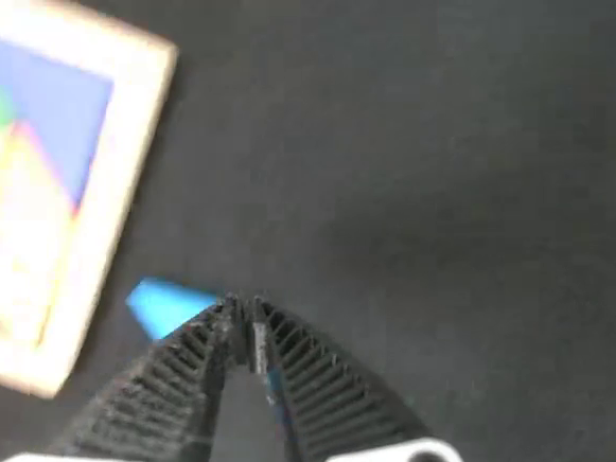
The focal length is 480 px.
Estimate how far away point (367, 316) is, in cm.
17.1
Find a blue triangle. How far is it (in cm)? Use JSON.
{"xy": [58, 98], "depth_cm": 15.1}
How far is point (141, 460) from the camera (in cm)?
8.0
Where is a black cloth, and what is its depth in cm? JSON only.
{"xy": [398, 169], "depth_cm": 16.1}
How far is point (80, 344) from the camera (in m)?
0.169
